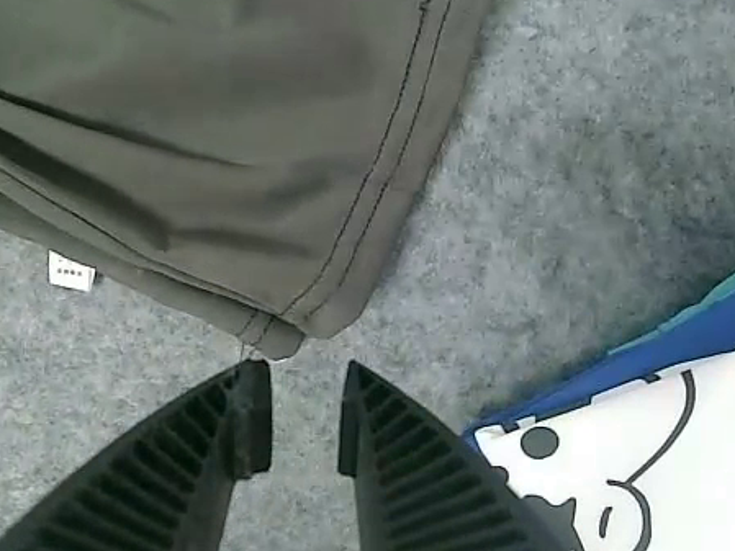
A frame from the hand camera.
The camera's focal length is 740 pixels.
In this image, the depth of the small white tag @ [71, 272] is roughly 24.4 centimeters.
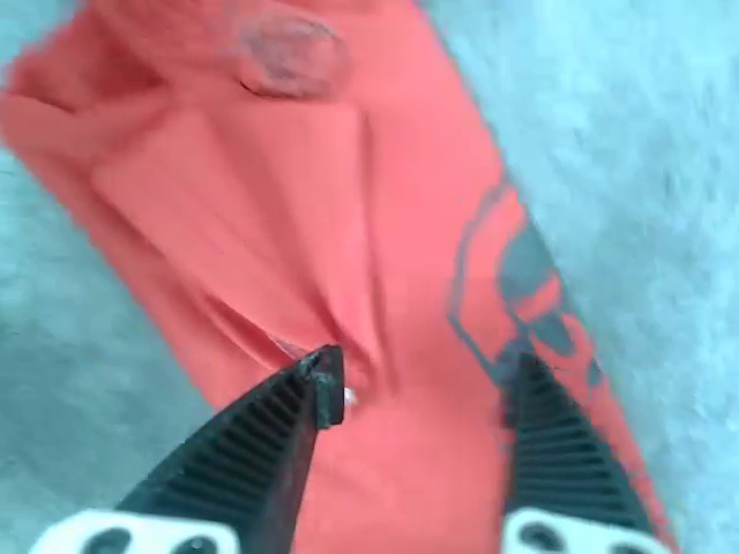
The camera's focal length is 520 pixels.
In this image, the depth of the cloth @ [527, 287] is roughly 18.8 centimeters.
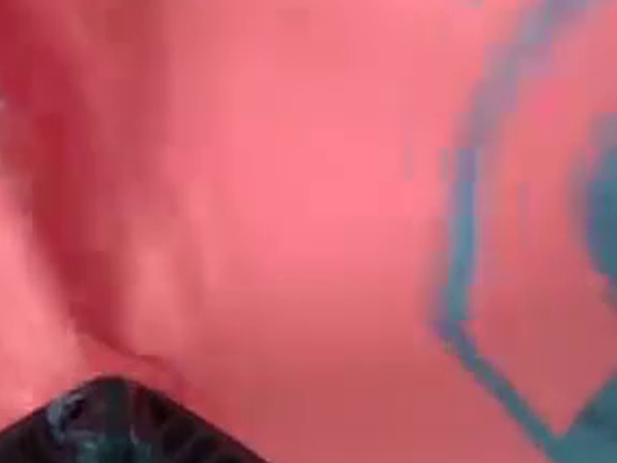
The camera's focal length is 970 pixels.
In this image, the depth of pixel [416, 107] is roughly 11.6 centimeters.
